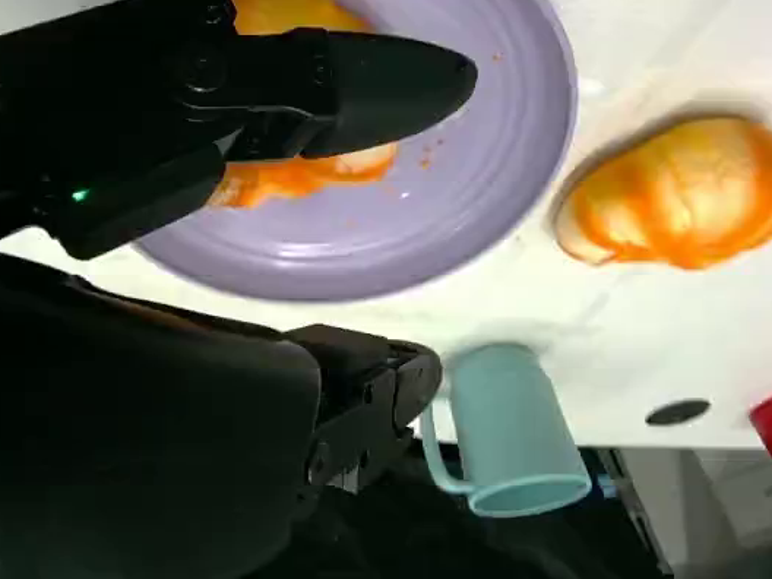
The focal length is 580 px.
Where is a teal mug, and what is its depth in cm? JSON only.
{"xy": [522, 462], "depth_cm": 34.6}
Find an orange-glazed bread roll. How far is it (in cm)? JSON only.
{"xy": [698, 195], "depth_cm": 24.6}
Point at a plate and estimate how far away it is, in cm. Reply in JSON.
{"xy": [467, 177], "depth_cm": 26.7}
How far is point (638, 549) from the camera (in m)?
0.816
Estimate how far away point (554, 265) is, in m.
0.335
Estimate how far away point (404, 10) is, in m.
0.207
